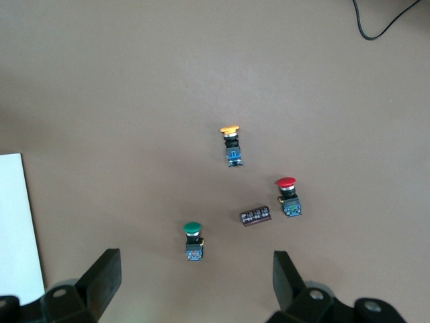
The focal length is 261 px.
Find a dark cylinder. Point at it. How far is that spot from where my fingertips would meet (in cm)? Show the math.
Where the fingertips would meet: pixel (199, 257), depth ≈ 16.4 cm
Dark cylinder: pixel (254, 216), depth ≈ 54.9 cm
Ahead = object depth - fingertip depth = 54.9 - 16.4 = 38.5 cm
Right of the fingertips ≈ 9.2 cm
Down from the fingertips ≈ 5.4 cm
Distance = √(ahead² + right² + down²) = √(38.5² + 9.2² + 5.4²) = 40.0 cm
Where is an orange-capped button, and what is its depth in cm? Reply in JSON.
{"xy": [230, 146], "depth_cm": 52.8}
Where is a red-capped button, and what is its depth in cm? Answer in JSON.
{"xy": [289, 197], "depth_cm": 54.3}
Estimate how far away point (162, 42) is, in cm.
53.3
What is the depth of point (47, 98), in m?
0.564
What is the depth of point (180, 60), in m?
0.537
